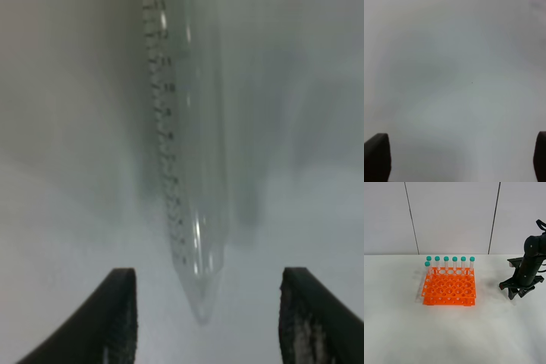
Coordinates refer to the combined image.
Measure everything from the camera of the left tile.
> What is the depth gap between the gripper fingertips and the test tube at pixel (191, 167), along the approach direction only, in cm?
roughly 4cm
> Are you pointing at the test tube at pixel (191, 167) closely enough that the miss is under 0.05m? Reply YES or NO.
YES
